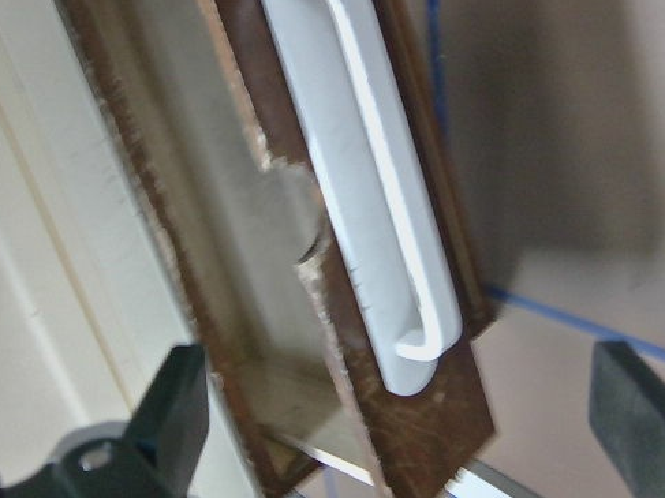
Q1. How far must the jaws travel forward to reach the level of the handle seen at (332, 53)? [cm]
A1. Roughly 10.9 cm.

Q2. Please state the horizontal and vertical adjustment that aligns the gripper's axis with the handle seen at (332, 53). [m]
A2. Go 0.021 m left and 0.072 m up.

